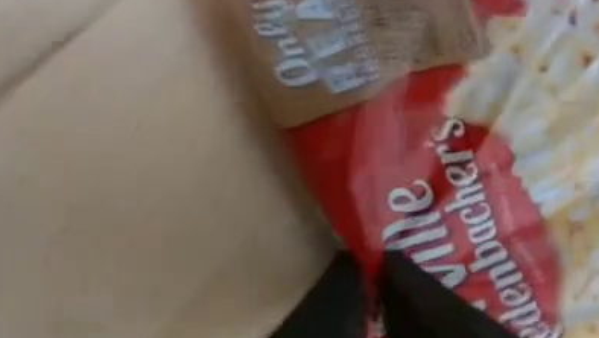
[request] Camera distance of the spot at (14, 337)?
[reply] about 3.7 inches
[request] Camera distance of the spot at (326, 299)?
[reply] about 3.1 inches
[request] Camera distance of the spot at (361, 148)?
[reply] about 4.0 inches
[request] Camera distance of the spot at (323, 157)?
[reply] about 3.9 inches
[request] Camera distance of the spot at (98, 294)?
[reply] about 3.8 inches
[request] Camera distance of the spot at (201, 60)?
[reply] about 3.8 inches
